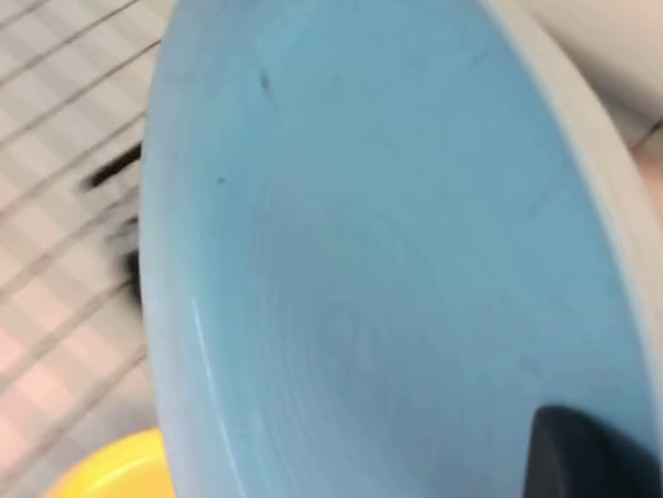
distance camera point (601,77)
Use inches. 20.3in
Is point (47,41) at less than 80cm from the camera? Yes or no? Yes
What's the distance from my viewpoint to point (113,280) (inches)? 20.7in
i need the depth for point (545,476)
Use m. 0.104m
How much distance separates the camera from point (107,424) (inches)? 18.8in
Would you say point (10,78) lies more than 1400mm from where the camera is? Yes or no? No
